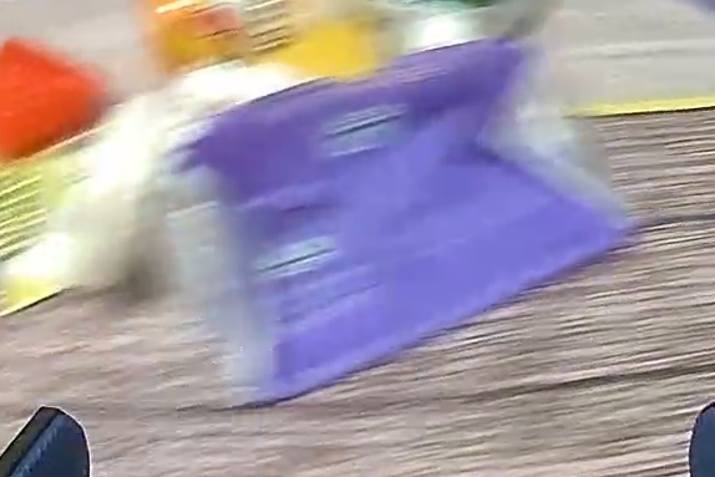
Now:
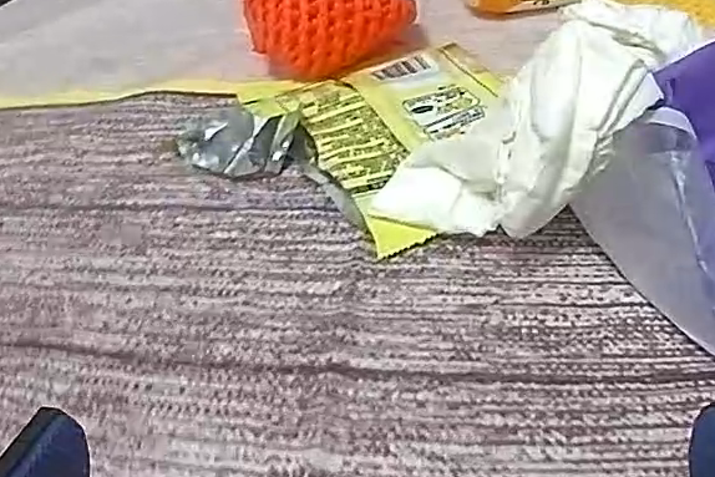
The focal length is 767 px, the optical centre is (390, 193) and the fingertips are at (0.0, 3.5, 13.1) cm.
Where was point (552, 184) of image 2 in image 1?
[110, 243]
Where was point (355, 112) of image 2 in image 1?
[30, 186]
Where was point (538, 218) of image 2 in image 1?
[109, 272]
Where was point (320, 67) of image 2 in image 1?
[17, 146]
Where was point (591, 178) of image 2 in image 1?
[147, 234]
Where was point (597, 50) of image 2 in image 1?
[149, 118]
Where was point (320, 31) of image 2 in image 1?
[14, 114]
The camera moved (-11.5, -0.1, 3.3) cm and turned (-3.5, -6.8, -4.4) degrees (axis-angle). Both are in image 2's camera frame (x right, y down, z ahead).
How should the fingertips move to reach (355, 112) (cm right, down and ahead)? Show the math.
In image 1: (30, 186)
Lens distortion: too large to triangulate
Depth ≈ 31.7 cm
Right of the camera = (x − centre x) × depth / focal length = (355 − 390) × 31.7 / 767 = -1.4 cm
Down from the camera = (y − centre y) × depth / focal length = (112 − 193) × 31.7 / 767 = -3.3 cm
From the fingertips = (right, down, depth) − fingertips = (-1.4, -3.3, 31.7) − (0.0, 3.5, 13.1) = (-1.4, -6.8, 18.6) cm
Between the fingers? no
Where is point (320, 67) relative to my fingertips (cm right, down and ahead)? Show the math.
In image 1: (17, 146)
Lens distortion: too large to triangulate
Depth ≈ 33.9 cm
Right of the camera = (x − centre x) × depth / focal length = (320 − 390) × 33.9 / 767 = -3.1 cm
Down from the camera = (y − centre y) × depth / focal length = (67 − 193) × 33.9 / 767 = -5.6 cm
From the fingertips = (right, down, depth) − fingertips = (-3.1, -5.6, 33.9) − (0.0, 3.5, 13.1) = (-3.1, -9.1, 20.8) cm
Between the fingers? no
